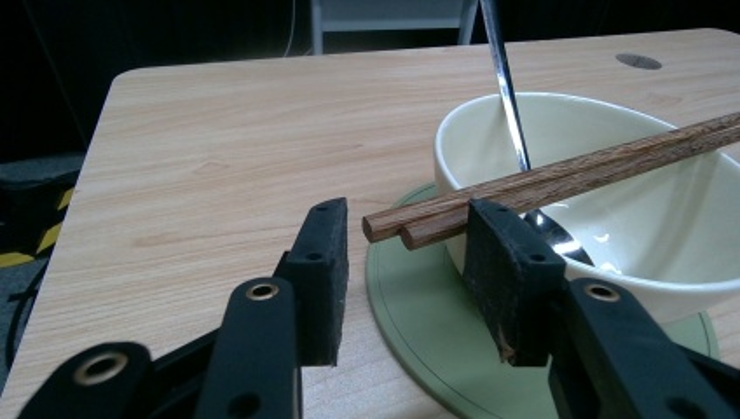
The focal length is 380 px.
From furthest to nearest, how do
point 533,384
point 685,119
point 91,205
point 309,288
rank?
point 685,119, point 91,205, point 533,384, point 309,288

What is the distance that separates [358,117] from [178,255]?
6.83 inches

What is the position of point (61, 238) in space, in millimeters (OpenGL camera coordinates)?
(-158, -15, -193)

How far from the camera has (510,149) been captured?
19.6 centimetres

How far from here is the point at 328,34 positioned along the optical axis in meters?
1.825

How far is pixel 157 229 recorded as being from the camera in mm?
201

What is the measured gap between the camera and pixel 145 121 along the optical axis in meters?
0.281

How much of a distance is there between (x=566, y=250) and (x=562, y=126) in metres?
0.069

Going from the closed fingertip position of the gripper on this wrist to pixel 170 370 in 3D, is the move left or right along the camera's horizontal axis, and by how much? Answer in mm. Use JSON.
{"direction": "left", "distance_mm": 42}

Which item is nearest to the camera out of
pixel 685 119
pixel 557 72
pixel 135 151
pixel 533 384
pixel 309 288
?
pixel 309 288

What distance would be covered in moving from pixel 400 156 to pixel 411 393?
163 millimetres

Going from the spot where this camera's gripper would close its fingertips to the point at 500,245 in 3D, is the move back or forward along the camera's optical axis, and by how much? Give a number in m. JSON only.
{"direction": "back", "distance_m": 0.033}

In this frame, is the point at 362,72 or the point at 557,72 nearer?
the point at 362,72

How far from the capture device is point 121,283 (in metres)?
0.175

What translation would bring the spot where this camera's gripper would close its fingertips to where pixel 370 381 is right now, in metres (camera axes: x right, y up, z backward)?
(-0.009, -0.060, -0.035)

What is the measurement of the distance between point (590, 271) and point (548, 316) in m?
0.023

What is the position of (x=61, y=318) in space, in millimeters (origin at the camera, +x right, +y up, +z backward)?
(-131, -46, -160)

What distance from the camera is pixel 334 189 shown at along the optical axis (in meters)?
0.235

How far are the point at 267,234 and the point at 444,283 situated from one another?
9.5 centimetres

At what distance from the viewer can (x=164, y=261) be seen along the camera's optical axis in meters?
0.186

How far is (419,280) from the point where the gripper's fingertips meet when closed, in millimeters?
74

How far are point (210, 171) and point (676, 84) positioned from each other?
1.527 feet

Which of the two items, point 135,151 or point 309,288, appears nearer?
point 309,288

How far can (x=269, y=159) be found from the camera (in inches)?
9.99

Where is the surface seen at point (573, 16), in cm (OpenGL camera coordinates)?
(88.9, 84.8, -164.8)

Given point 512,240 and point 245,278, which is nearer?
point 512,240

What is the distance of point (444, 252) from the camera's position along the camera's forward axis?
19.5 cm
